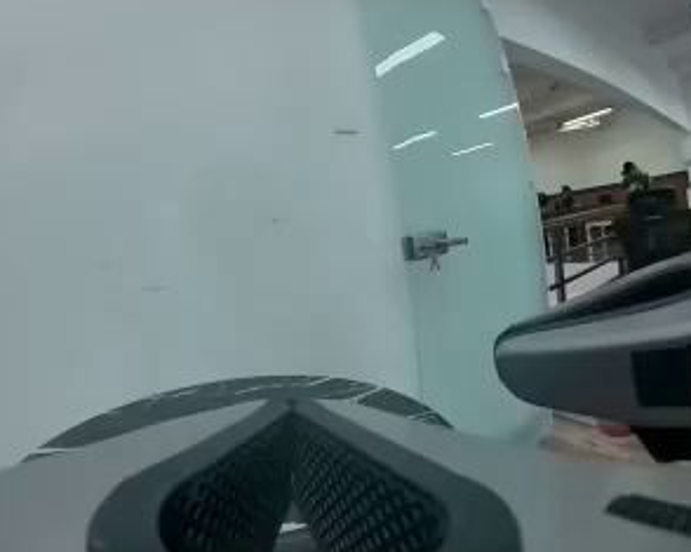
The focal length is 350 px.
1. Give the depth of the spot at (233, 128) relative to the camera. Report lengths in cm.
roughly 93.7 cm
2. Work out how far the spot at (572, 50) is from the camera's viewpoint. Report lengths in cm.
roughly 240.2 cm
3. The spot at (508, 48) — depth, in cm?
roughly 204.3 cm
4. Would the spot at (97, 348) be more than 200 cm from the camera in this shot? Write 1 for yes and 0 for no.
0
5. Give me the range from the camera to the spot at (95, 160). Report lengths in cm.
roughly 74.8 cm
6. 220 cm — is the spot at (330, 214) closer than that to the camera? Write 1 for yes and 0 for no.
1
